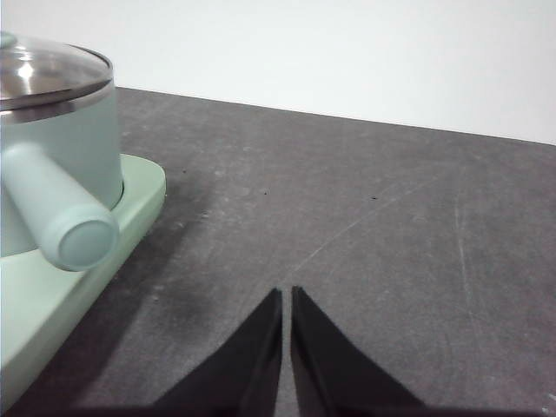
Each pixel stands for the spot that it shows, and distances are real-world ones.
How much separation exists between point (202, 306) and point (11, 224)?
132 millimetres

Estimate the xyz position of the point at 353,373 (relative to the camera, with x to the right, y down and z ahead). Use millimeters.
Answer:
(13, 32, 75)

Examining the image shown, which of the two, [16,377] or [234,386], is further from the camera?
[16,377]

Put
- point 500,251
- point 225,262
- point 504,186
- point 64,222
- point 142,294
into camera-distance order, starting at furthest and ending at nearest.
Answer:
point 504,186
point 500,251
point 225,262
point 142,294
point 64,222

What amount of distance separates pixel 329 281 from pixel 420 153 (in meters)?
0.351

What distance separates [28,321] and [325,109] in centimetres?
59.4

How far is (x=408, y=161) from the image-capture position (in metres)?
0.567

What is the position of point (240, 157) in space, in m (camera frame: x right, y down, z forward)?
(-0.059, -0.066, 0.518)

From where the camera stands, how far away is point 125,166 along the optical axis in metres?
0.339

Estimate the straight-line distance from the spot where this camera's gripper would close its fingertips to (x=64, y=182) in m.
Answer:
0.127

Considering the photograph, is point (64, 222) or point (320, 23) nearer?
point (64, 222)

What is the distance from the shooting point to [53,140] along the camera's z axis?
0.219 meters

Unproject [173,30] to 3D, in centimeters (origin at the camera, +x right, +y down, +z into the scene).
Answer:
(-19.1, -30.2, 67.4)

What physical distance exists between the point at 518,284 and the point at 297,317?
32.4cm

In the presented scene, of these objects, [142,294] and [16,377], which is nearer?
[16,377]

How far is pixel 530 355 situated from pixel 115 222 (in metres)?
0.290

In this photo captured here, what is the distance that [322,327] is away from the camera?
93mm

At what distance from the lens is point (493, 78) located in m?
0.633

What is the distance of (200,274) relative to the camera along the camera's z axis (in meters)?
0.318

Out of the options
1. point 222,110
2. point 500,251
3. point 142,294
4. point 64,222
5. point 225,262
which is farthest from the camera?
point 222,110

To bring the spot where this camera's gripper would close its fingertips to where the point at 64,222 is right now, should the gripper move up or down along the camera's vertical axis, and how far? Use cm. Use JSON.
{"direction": "up", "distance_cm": 2.3}

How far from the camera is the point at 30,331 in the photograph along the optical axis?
0.190 m

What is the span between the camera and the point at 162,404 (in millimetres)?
67

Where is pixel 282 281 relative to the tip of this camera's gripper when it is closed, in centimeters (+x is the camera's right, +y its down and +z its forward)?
(-0.3, 3.1, 19.8)

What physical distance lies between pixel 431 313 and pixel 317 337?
0.819 ft

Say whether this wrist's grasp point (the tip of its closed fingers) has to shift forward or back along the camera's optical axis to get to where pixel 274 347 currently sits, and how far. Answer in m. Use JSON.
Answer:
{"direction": "back", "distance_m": 0.025}

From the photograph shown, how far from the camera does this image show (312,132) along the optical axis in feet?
2.064
